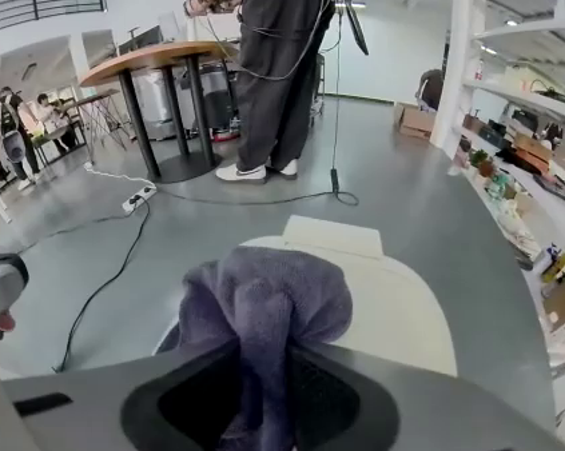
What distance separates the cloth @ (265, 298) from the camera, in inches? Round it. 4 in
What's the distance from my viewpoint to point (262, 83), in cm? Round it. 74 cm
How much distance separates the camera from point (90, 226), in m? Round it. 0.84 m
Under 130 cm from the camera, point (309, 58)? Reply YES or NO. YES
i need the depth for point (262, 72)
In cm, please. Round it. 71 cm
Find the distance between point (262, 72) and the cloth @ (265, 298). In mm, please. 897 mm
